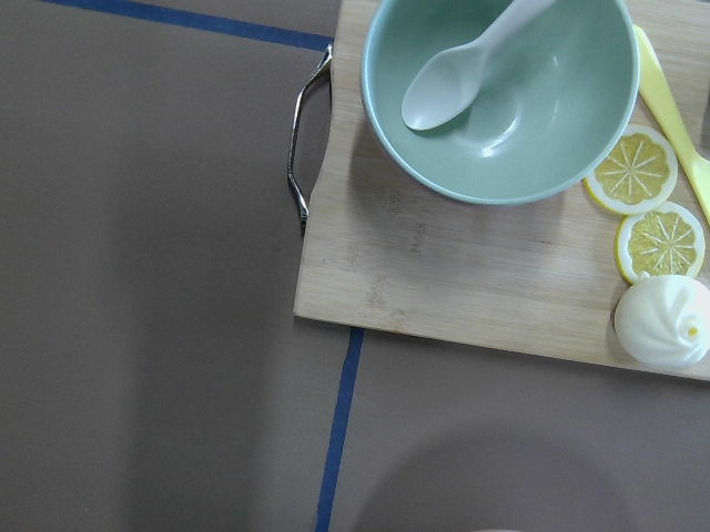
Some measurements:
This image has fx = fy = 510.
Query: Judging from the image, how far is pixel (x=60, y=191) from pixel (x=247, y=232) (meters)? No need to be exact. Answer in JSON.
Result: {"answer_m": 0.12}
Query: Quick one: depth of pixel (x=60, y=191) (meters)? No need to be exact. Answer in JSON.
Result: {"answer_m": 0.33}
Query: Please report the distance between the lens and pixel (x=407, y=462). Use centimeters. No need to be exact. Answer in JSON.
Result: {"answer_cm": 34}
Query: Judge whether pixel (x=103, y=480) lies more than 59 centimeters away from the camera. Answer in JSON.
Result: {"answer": false}
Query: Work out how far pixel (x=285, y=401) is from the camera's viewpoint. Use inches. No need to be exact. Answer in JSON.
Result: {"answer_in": 13}
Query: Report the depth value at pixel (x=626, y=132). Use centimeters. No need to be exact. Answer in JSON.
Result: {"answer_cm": 33}
